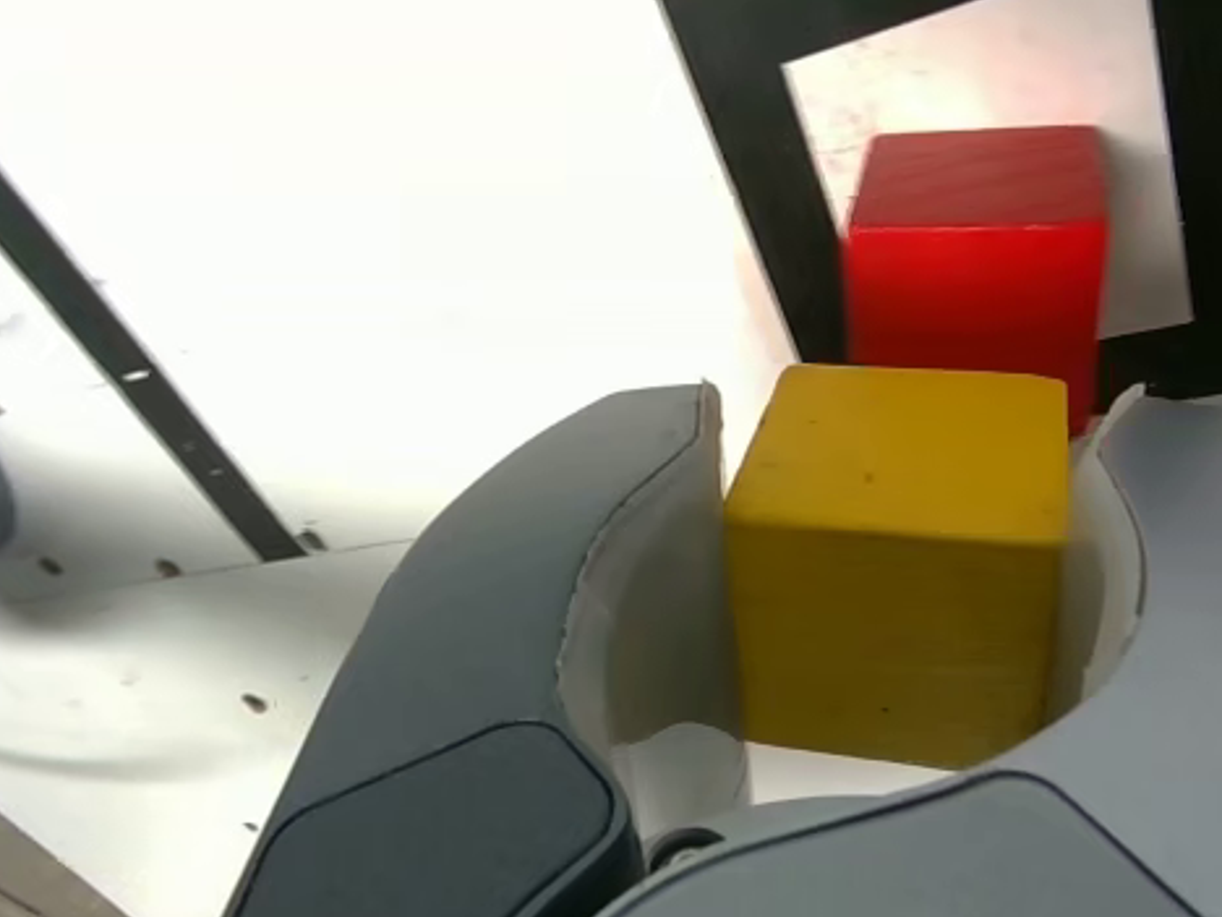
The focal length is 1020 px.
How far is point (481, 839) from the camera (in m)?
0.068
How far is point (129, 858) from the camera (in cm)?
48.9
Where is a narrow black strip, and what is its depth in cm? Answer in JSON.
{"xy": [79, 320], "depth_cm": 26.6}
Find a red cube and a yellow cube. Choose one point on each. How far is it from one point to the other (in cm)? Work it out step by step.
Red cube: pixel (980, 283), depth: about 15.7 cm
Yellow cube: pixel (894, 557), depth: about 11.1 cm
Gap in the image plane: about 4.4 cm
Depth gap = 15.7 - 11.1 = 4.6 cm
Distance = sqrt(gap in the image plane^2 + depth gap^2) = sqrt(4.4^2 + 4.6^2) = 6.4 cm
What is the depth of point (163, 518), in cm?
31.2
